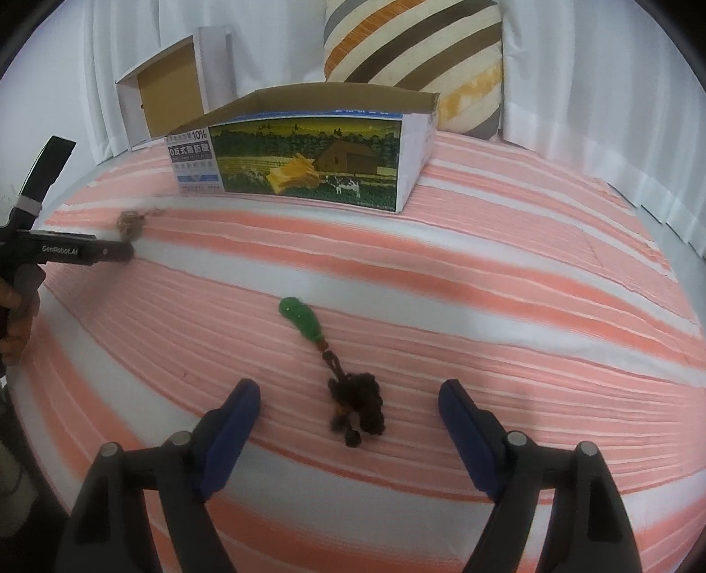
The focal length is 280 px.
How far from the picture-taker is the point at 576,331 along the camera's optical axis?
135 mm

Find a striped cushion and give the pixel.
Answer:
[416,53]

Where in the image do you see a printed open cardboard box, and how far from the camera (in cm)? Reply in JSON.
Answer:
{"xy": [307, 156], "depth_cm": 20.7}

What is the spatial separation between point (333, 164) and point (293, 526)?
0.755ft

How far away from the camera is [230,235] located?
0.205m

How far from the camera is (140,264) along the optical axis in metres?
0.186

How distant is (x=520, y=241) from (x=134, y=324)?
0.299 metres

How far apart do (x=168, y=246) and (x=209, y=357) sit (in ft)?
0.438

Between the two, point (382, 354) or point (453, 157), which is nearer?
point (382, 354)

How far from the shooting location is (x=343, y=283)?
16.5 centimetres

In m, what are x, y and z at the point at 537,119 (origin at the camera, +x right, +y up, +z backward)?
(0.377, 0.352, -0.397)

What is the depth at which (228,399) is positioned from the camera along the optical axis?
0.089m

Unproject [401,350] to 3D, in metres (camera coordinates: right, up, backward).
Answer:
(0.024, -0.031, -0.132)

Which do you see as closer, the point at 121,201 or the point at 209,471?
the point at 209,471

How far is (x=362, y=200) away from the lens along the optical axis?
0.222m

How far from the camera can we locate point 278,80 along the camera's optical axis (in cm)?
50.3

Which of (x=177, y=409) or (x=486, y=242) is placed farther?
(x=486, y=242)

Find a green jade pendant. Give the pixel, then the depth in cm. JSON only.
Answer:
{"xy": [302, 320], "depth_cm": 14.2}

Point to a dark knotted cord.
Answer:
(355,406)

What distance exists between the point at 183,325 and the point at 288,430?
0.092 metres

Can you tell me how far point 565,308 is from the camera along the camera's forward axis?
150 millimetres
